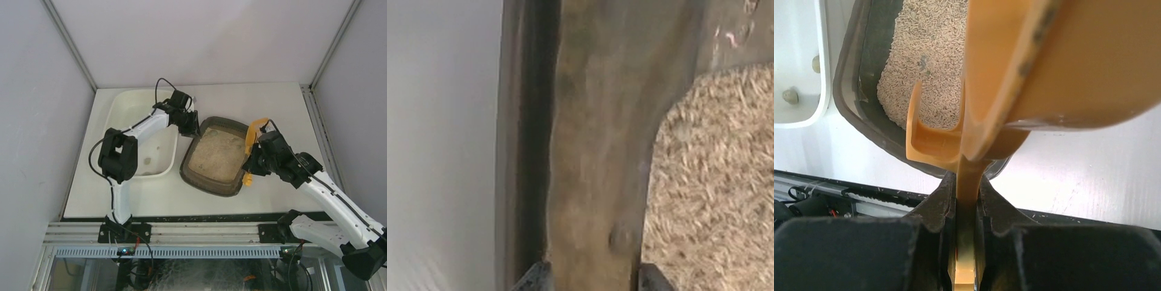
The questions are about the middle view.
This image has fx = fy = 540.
Input: Which has the larger distance to the camera, the point at x=675, y=160 or the box at x=591, y=140?
A) the point at x=675, y=160
B) the box at x=591, y=140
Output: A) the point at x=675, y=160
Input: Camera distance of the point at x=427, y=14?
A) 10.6 cm
B) 17.6 cm
Output: B) 17.6 cm
Input: I want to know how far the point at x=427, y=14 is from the box at x=591, y=140.
A) 16.1 cm
B) 7.8 cm
Output: B) 7.8 cm
Input: Quick one: the point at x=431, y=200 or the point at x=766, y=233, which is farther out from the camera?
A) the point at x=431, y=200
B) the point at x=766, y=233
Output: B) the point at x=766, y=233
Input: The point at x=663, y=190 from the point at x=675, y=160, distance?
Output: 1.3 cm
Input: What's the depth to the point at x=720, y=121?
A) 12.6 cm
B) 7.3 cm
C) 21.7 cm
Output: C) 21.7 cm
Input: How far off is the point at x=663, y=190 from whoever took this picture?
A) 21.6 cm
B) 35.3 cm
Output: A) 21.6 cm
